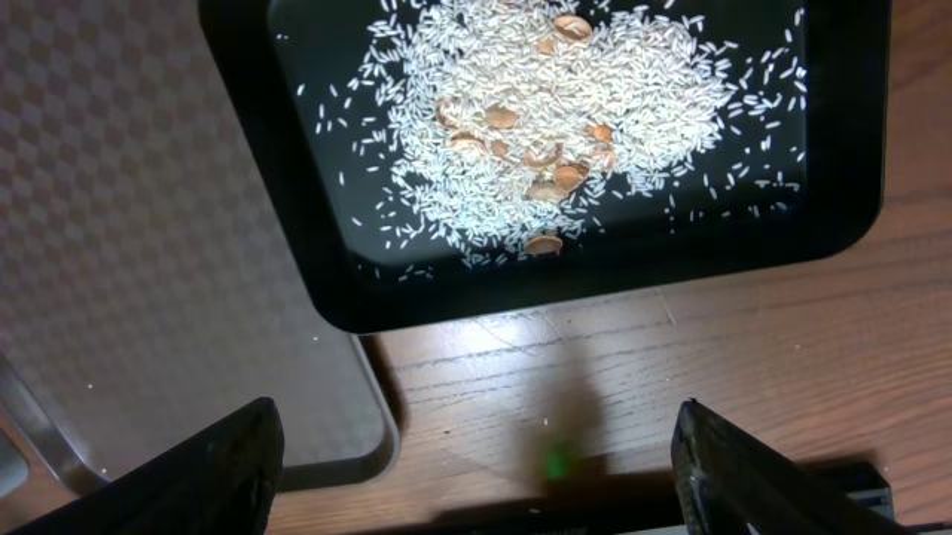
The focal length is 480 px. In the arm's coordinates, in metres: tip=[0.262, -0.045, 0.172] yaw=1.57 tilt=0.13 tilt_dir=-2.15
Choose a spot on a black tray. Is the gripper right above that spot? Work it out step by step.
Black tray: at (652, 250)
Spot straight below the gripper: (509, 213)
Gap right in the picture ≈ 0.077 m
Gap up in the picture ≈ -0.017 m
Picture right, in the arm's axes = (cos(yaw), sin(yaw)) = (cos(1.57), sin(1.57)) = (0.001, 1.000)
Picture up, in the arm's axes = (-sin(yaw), cos(yaw)) = (-1.000, 0.001)
Move = gap right × picture right + gap up × picture up = 0.077 × (0.001, 1.000) + (-0.017) × (-1.000, 0.001) = (0.017, 0.077) m
Goal = tip + move = (0.262, -0.045) + (0.017, 0.077) = (0.279, 0.032) m
Length of the move = √(0.017² + 0.077²) = 0.079 m
Lined up (within 0.02 m)? 0.079 ≥ 0.02, so no
